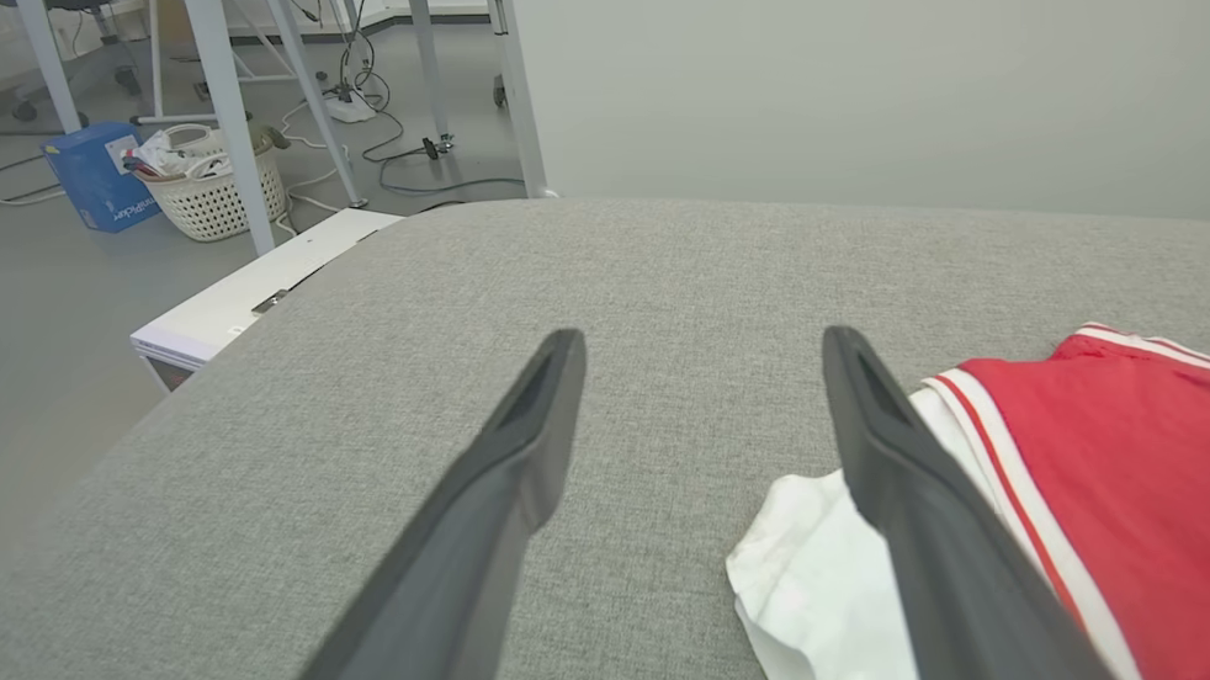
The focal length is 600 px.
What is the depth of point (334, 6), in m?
2.276
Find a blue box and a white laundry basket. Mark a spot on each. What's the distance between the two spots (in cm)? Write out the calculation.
Blue box: pixel (99, 176), depth ≈ 119.8 cm
White laundry basket: pixel (212, 196), depth ≈ 113.4 cm
Offset across the image ≈ 31.0 cm
Depth offset = 119.8 - 113.4 = 6.4 cm
Total distance = sqrt(offset across the image^2 + depth offset^2) = sqrt(31.0^2 + 6.4^2) = 31.7 cm
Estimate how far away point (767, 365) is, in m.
0.270
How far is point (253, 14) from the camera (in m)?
2.324
